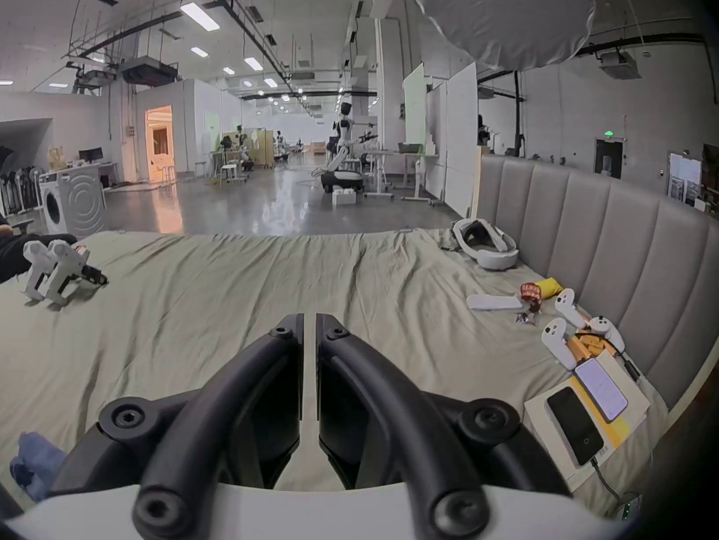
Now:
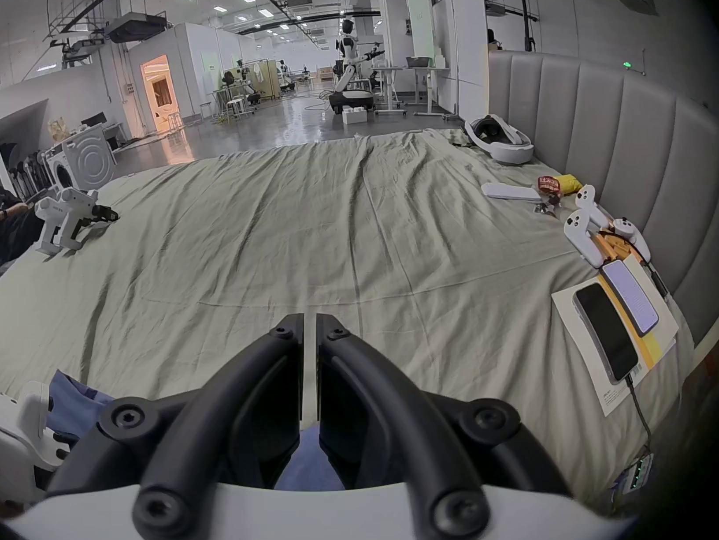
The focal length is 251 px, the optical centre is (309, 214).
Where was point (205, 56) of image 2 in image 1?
[207, 115]
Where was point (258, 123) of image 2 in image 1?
[249, 191]
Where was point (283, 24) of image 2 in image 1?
[285, 96]
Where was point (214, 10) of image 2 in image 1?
[223, 71]
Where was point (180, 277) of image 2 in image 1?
[177, 374]
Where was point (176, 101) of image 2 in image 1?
[172, 153]
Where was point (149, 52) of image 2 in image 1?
[156, 100]
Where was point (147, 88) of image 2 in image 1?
[148, 134]
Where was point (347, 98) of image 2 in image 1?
[338, 178]
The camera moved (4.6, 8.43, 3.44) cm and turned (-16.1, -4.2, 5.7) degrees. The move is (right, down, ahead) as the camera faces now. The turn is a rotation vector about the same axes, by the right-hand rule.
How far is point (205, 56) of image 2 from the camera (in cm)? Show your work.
Same point in image 1: (207, 115)
Lens distortion: too large to triangulate
Depth by eye ~ 578.4 cm
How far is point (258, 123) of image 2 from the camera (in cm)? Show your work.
Same point in image 1: (249, 191)
Lens distortion: small
Without the rotation = (249, 191) rotated by (16.1, 4.2, -5.7) degrees = (259, 123)
Disparity in x = 259 - 258 = 1 px, too small to triangulate
Depth by eye ~ 445.5 cm
